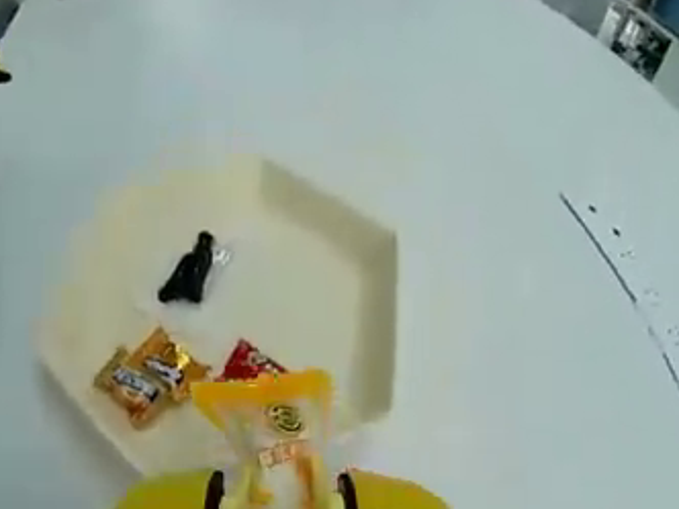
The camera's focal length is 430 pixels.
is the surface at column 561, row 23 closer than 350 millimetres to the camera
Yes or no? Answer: no
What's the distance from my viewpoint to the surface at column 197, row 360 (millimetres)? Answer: 229
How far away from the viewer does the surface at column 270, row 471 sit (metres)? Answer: 0.120
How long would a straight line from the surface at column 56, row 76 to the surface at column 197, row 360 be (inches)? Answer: 16.5
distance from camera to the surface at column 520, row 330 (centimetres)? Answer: 28.4
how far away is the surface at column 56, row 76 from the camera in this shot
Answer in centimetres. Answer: 40.7
